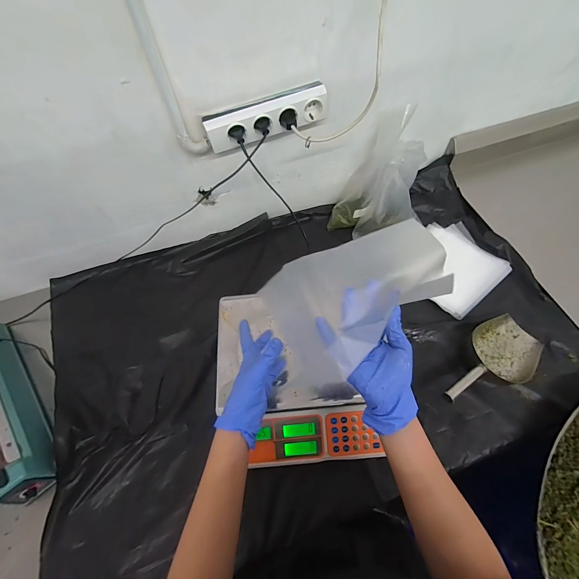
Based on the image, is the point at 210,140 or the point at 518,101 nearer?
the point at 210,140

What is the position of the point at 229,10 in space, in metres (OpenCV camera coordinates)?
(-0.093, -0.433, 0.447)

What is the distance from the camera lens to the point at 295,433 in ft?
1.678

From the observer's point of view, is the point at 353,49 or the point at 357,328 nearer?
the point at 357,328

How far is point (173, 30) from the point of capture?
432 millimetres

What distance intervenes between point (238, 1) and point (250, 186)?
1.067 ft

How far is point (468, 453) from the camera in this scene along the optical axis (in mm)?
552

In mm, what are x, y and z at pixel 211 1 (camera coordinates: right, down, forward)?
(-117, -430, 430)

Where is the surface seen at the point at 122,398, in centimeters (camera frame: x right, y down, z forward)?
(-34.6, 22.6, 59.7)

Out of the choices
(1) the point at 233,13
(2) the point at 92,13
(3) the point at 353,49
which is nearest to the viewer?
(2) the point at 92,13

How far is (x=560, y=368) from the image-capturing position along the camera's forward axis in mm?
602

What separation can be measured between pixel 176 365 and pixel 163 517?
0.867ft

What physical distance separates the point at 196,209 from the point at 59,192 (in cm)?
27.4

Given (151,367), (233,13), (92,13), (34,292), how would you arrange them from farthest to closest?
(34,292) → (151,367) → (233,13) → (92,13)

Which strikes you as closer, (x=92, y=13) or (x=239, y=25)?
(x=92, y=13)

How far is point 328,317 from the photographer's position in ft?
1.141

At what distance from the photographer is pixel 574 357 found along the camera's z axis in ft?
2.049

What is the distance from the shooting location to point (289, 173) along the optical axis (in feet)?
2.369

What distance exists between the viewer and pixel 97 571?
48.0cm

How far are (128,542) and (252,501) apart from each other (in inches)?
8.91

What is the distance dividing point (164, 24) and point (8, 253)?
0.607 m

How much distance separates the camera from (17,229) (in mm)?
636

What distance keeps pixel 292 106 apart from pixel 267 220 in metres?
0.309
